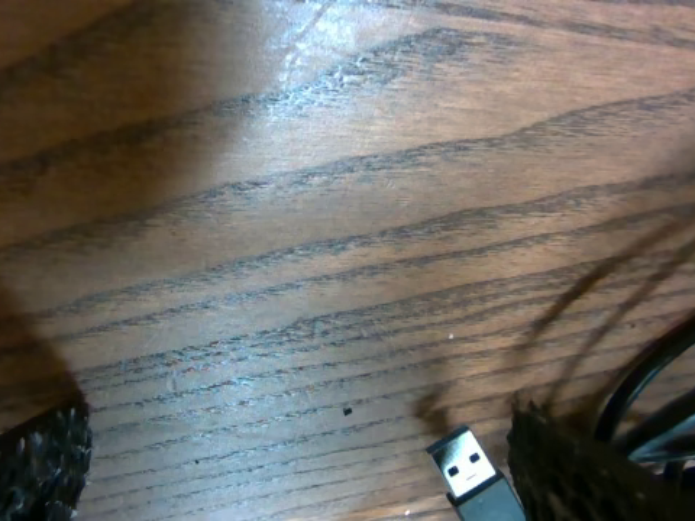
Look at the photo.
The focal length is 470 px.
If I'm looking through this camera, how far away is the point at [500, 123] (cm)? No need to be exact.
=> About 10 centimeters.
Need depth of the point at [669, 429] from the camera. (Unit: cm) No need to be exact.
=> The camera is 13 centimeters from the point at [669, 429].
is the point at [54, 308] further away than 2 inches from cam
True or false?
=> True
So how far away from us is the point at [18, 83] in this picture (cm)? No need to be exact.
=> Around 7 centimeters.
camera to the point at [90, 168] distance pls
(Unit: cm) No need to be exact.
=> Roughly 7 centimeters.
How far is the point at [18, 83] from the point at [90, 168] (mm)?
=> Just about 16 millimeters.
